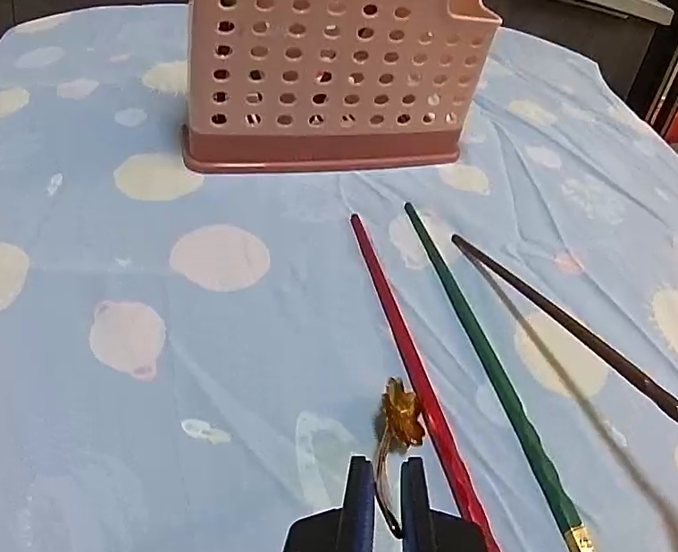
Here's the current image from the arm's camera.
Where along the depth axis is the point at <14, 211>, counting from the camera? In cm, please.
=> 27.1 centimetres.
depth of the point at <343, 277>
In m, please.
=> 0.266 metres.
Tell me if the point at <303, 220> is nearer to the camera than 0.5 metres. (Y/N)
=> Y.
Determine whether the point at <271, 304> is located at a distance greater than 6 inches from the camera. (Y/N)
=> Y.
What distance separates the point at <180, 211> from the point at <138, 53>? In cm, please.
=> 23.2 centimetres.
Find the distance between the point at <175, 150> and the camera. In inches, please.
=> 12.9 inches.
